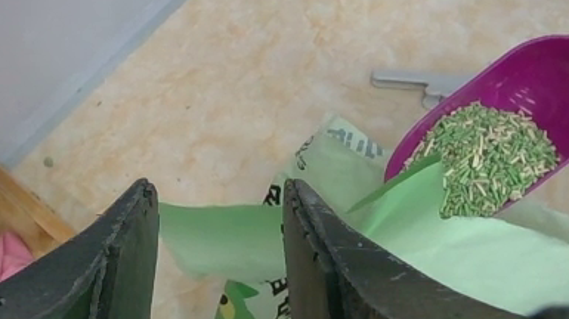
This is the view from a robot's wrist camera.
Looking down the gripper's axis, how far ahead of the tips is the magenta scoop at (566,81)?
11.3 centimeters

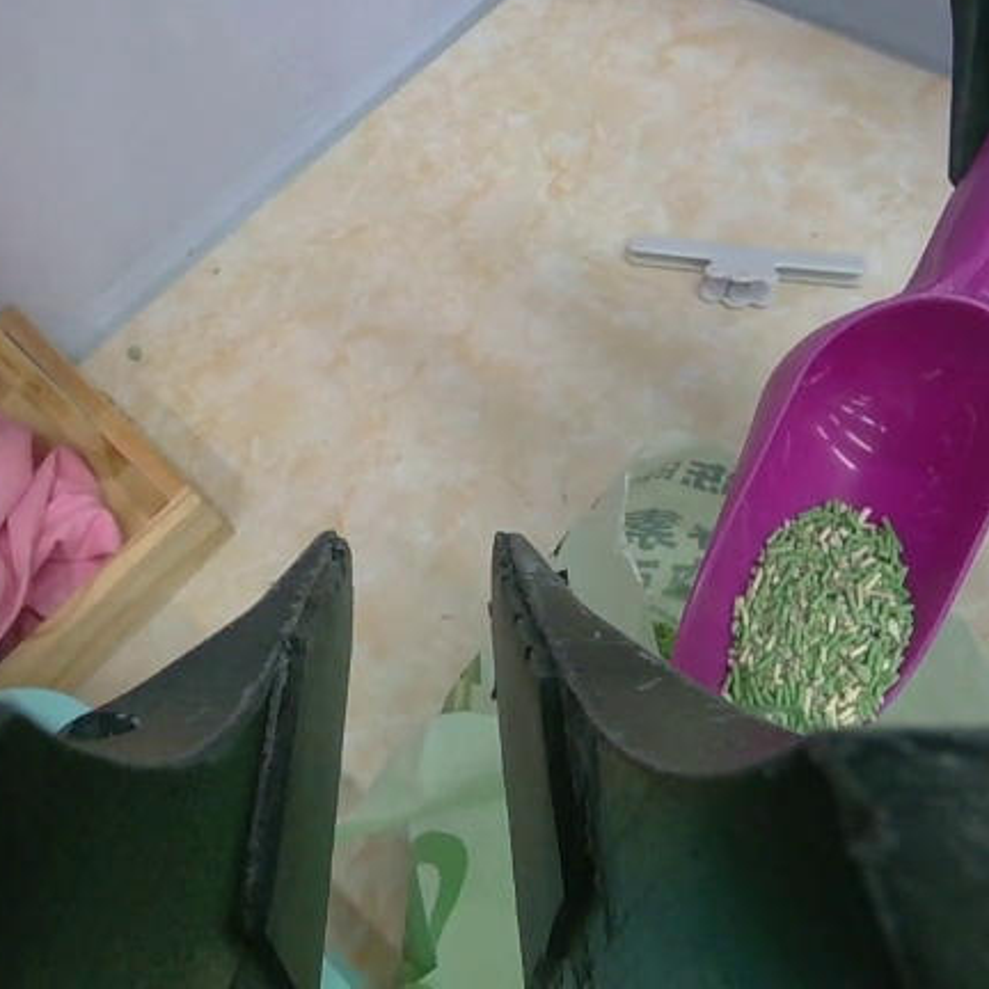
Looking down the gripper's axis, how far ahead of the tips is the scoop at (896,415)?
6.6 centimeters

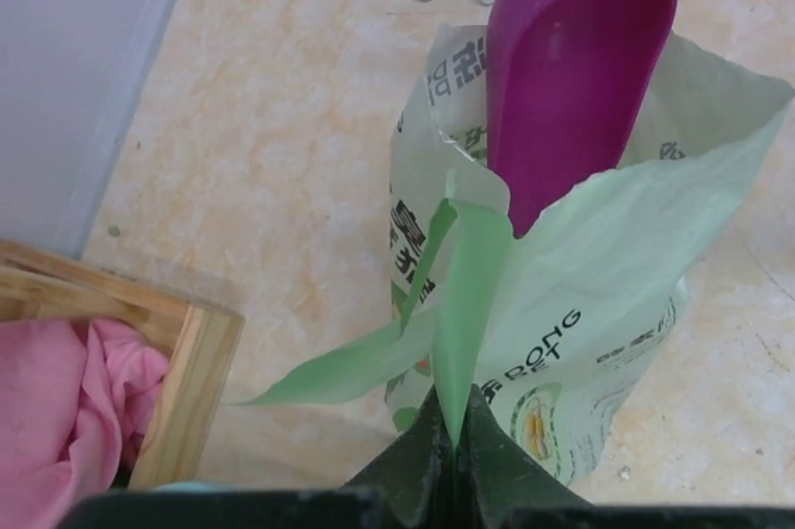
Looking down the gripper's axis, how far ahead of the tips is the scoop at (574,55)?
10.1 centimeters

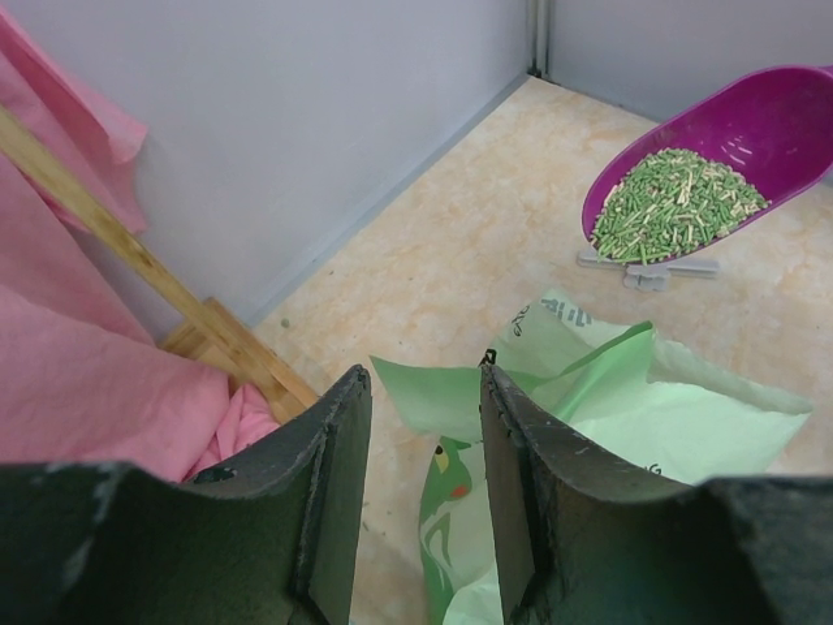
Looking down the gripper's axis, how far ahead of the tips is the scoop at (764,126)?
13.6 centimeters

